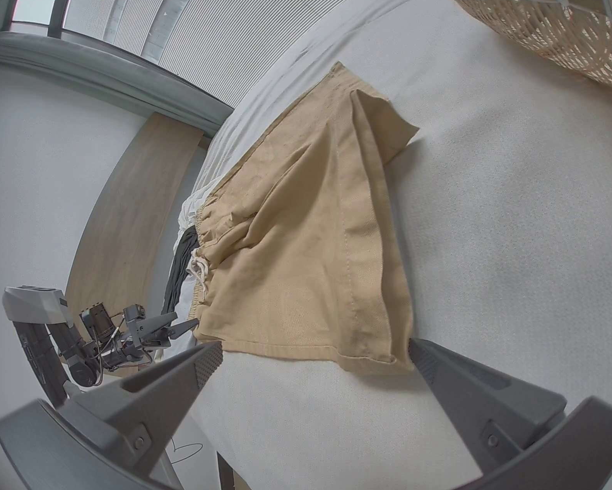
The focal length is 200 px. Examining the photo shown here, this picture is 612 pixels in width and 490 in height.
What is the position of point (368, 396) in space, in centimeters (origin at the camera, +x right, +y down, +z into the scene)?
(4.1, 10.2, 11.3)

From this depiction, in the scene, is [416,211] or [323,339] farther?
[323,339]

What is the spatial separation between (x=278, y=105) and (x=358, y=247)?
44.9 cm

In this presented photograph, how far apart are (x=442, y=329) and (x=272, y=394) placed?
177 millimetres

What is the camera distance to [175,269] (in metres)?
0.54

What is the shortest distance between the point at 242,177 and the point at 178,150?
1.03 metres

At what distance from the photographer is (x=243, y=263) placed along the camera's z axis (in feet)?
0.82

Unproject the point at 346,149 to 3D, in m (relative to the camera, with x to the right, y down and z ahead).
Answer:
(0.026, -0.063, 0.122)

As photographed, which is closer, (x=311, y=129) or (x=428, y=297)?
(x=428, y=297)

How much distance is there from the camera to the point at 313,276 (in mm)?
184

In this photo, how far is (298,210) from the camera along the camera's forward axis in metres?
0.20

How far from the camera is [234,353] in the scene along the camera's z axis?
10.16 inches

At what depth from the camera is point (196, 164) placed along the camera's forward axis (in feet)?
3.89

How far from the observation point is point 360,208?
0.11 meters

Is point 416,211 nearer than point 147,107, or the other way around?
point 416,211

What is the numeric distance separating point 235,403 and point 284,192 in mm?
278

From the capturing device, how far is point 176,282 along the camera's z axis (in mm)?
505

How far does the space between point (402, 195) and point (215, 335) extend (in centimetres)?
32.3

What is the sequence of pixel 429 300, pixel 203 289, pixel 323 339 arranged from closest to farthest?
pixel 429 300 → pixel 323 339 → pixel 203 289

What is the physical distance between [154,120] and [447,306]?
1616 millimetres

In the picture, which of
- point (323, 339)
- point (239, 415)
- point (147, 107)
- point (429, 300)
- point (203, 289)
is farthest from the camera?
point (147, 107)

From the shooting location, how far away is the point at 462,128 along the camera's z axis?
0.10m

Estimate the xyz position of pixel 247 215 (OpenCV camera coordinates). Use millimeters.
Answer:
(-72, -36, 243)
